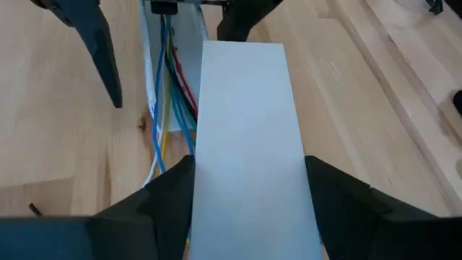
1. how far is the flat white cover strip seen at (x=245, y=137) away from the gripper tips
The flat white cover strip seen at (x=245, y=137) is located 0.018 m from the end effector's fingertips.
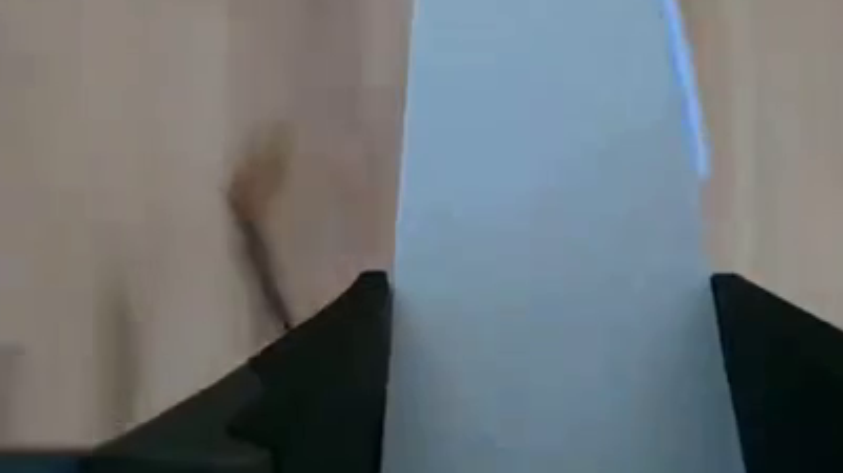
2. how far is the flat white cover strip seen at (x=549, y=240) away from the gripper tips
The flat white cover strip seen at (x=549, y=240) is located 0.015 m from the end effector's fingertips.
